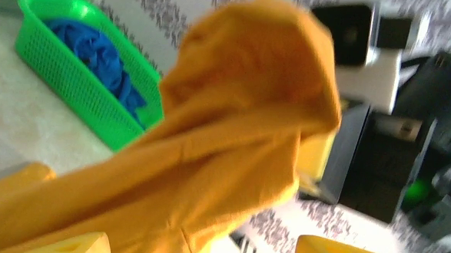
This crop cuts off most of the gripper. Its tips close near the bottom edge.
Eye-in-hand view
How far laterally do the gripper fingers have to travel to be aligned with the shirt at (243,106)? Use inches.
Right 0.8 inches.

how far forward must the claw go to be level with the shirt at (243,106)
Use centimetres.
Roughly 7.0 centimetres.

